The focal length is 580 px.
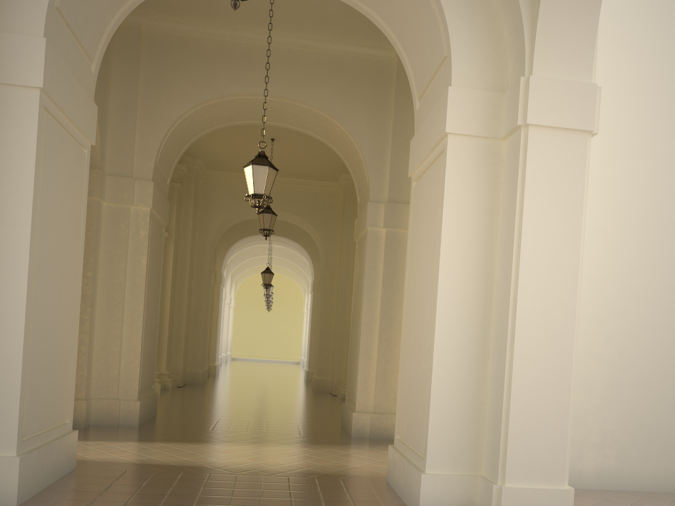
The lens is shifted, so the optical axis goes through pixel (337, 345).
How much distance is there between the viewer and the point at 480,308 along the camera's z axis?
540 cm

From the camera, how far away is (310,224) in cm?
1820

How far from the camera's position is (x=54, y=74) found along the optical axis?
5132 mm

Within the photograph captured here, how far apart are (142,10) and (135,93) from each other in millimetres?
1244

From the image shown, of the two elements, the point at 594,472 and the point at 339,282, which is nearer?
the point at 594,472

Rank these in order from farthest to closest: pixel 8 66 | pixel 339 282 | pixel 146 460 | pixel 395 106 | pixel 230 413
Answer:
pixel 339 282
pixel 230 413
pixel 395 106
pixel 146 460
pixel 8 66

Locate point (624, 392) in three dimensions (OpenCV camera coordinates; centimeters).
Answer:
(351, 58, 706)

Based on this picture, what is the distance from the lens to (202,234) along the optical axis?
58.5 ft

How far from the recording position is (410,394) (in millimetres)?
6093

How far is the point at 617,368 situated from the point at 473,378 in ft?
8.91

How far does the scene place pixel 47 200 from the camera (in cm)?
524

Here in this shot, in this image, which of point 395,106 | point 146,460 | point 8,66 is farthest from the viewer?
point 395,106

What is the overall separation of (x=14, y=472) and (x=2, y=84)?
3292 mm

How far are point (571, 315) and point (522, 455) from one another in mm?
1300

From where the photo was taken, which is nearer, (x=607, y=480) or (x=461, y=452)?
(x=461, y=452)

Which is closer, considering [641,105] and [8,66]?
[8,66]

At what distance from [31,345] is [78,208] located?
68.5 inches

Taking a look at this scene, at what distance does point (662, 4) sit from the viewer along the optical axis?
278 inches

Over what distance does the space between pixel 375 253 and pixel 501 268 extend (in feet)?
15.4

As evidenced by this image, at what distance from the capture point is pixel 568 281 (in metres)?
5.07

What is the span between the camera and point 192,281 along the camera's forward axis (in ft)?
57.9

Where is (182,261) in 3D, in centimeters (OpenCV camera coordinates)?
(-452, -244, 1680)

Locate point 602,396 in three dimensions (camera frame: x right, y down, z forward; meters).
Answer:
(3.23, 0.62, 7.03)
